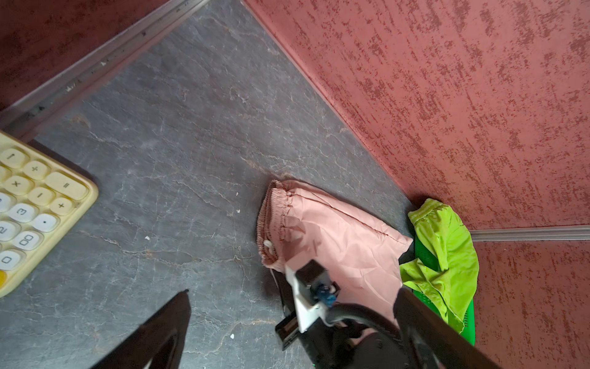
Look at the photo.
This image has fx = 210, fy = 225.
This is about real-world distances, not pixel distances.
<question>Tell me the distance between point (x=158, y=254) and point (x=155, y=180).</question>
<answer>10 cm</answer>
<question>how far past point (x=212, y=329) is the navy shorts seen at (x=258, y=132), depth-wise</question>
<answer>can't see any navy shorts</answer>
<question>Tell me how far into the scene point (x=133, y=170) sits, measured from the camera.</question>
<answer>29 cm</answer>
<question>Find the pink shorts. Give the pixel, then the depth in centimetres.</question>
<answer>(x=345, y=236), 49 cm</answer>
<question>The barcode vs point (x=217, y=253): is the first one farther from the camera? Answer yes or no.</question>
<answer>barcode not found</answer>
